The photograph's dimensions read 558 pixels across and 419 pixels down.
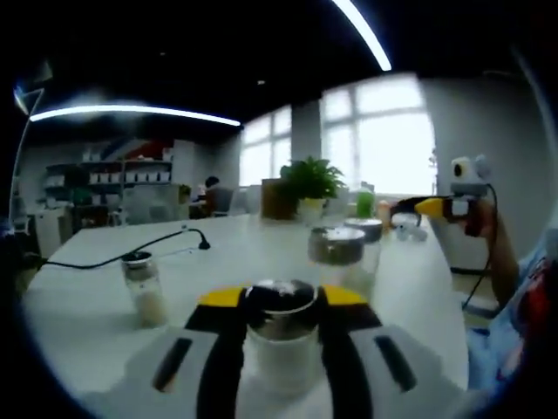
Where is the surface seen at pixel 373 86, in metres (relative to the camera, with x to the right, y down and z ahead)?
(1.333, -1.788, 2.035)

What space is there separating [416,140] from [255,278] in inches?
98.20

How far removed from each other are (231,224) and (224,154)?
4.51 meters

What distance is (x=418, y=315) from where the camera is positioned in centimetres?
16.1

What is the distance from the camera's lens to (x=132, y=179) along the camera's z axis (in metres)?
3.35

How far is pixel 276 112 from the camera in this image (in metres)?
3.44

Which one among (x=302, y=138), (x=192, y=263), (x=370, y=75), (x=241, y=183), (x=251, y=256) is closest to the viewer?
(x=192, y=263)

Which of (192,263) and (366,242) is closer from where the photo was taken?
(366,242)

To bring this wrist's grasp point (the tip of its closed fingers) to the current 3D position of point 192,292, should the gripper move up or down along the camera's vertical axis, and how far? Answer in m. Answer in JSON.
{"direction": "down", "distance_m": 0.085}

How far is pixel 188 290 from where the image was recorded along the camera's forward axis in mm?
246

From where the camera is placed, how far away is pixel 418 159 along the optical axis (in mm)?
1791

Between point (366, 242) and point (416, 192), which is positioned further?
point (416, 192)

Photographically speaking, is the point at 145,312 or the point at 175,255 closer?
the point at 145,312

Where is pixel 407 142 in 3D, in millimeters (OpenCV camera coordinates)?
(1610, -839, 1867)

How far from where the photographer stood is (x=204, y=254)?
0.43 m

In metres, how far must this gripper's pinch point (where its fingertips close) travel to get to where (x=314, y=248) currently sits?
0.05

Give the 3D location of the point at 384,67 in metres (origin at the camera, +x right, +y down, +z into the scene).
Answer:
(1.283, -1.772, 1.534)

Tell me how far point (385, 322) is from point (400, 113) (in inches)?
103.91

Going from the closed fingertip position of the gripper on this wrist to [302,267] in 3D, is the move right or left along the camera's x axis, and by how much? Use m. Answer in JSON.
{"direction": "right", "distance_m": 0.041}

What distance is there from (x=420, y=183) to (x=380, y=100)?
128.8cm

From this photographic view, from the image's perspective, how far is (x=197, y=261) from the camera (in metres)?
0.38

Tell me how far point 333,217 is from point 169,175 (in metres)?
4.57

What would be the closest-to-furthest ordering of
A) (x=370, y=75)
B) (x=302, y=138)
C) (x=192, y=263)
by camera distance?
(x=192, y=263) < (x=370, y=75) < (x=302, y=138)

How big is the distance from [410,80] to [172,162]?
216.27 inches

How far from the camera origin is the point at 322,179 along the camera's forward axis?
980mm

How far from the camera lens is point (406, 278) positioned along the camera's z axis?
27.4 centimetres

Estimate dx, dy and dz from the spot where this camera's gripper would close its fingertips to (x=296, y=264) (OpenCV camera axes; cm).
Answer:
(2.9, 7.7, 27.0)
